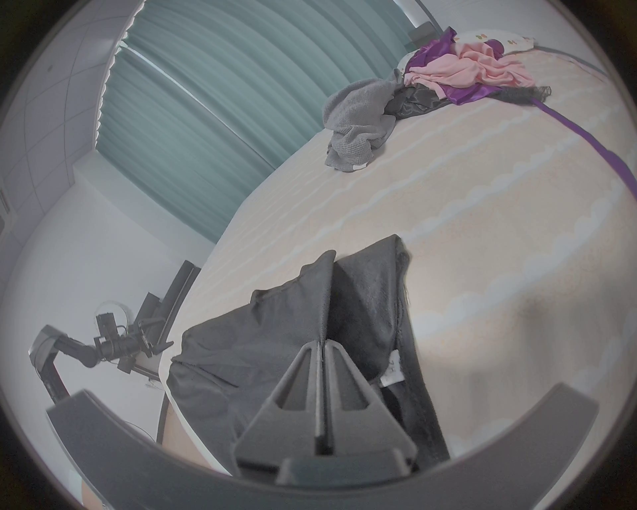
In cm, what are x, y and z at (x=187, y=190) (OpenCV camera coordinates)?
(-162.3, -79.5, 174.2)

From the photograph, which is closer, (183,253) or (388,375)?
(388,375)

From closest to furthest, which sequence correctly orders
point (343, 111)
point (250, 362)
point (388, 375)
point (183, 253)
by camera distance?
1. point (388, 375)
2. point (250, 362)
3. point (343, 111)
4. point (183, 253)

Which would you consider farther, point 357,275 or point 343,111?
point 343,111

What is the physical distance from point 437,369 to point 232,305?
33.9 cm

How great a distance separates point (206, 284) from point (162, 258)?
77.24 inches

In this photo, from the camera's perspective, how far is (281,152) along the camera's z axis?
53.40 inches

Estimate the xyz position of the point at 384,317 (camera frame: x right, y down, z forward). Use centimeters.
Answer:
(4.6, 4.3, 11.1)

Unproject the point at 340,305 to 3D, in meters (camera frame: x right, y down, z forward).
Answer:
(0.017, 0.039, 0.131)

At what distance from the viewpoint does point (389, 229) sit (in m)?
0.161

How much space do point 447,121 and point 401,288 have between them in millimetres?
280

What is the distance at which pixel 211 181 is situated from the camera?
1622 mm

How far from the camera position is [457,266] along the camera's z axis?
100 millimetres

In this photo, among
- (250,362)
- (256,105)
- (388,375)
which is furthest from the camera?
(256,105)

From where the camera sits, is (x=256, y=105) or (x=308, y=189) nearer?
(x=308, y=189)

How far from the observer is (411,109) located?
26.2cm

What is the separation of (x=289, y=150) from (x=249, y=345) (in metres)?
1.541

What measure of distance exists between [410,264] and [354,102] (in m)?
0.318

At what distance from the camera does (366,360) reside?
96 mm

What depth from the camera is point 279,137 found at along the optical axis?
1253 mm

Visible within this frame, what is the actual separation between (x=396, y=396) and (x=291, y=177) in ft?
2.097

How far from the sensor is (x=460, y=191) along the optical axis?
124 millimetres

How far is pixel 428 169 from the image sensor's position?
16.6 cm
